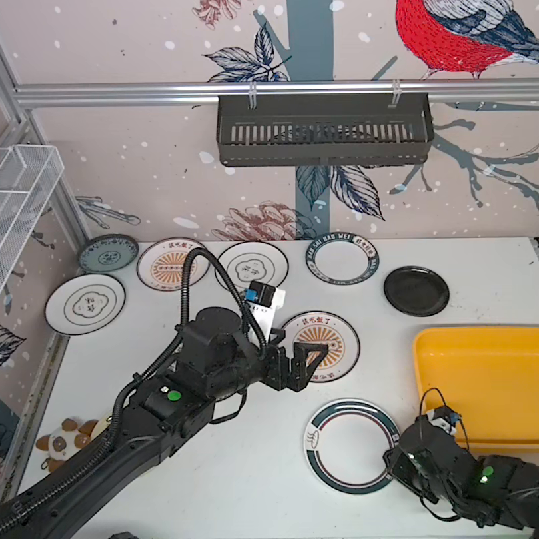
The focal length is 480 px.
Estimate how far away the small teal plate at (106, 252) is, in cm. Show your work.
Actual size ≈ 14.6 cm
Opposite edges: (78, 263), (135, 241)
Size in pixels = sqrt((135 - 78)^2 + (263 - 241)^2) = 61 px
Depth = focal length * actual size / size in pixels = 480 * 14.6 / 61 = 114.9 cm
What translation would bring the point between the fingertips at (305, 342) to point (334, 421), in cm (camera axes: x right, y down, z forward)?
6.0, 16.9, 15.8
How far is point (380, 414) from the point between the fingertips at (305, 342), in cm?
25.9
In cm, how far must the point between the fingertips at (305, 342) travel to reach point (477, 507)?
32.4
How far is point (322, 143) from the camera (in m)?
1.06
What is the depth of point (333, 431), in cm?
90.7
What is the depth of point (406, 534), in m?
0.80
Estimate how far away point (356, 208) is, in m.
1.20
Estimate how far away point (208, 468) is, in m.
0.88
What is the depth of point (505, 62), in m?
0.93
